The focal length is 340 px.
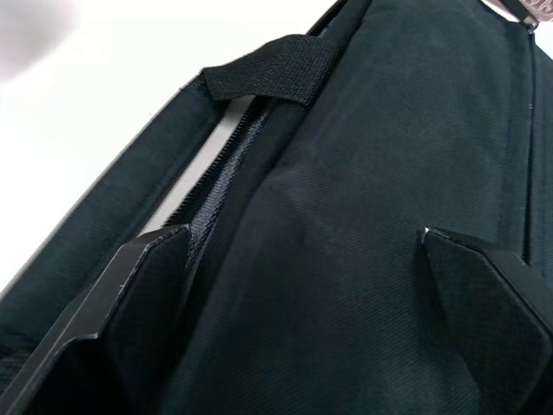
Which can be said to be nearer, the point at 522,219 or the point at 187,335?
the point at 187,335

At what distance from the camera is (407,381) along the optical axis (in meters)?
0.088

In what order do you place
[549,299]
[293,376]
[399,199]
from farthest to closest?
[399,199] > [293,376] > [549,299]

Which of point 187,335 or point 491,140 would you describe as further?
point 491,140

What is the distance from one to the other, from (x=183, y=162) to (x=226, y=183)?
0.021 meters

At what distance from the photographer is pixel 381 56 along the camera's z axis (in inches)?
5.43

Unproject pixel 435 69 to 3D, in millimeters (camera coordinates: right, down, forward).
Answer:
(68, -58, 141)

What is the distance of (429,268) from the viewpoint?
0.338 ft

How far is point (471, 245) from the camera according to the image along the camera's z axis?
3.08 inches

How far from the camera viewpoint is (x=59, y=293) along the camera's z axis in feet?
0.275

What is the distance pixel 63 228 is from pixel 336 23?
0.440 ft

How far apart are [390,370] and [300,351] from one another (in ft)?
0.082

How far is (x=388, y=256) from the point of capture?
100 millimetres

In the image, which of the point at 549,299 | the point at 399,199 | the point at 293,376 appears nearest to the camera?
the point at 549,299

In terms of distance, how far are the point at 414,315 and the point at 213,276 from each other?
57 mm

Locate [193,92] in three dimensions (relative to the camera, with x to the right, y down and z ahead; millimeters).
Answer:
(-30, -42, 125)

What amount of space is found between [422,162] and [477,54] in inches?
3.36

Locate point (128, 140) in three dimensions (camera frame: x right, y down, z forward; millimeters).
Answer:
(-51, -23, 118)

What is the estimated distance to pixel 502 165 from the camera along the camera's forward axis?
13.5 cm

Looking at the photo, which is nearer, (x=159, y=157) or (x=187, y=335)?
(x=187, y=335)

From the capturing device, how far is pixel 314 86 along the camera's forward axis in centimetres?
12.3

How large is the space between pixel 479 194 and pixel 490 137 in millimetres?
32

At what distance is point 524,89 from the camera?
168 millimetres
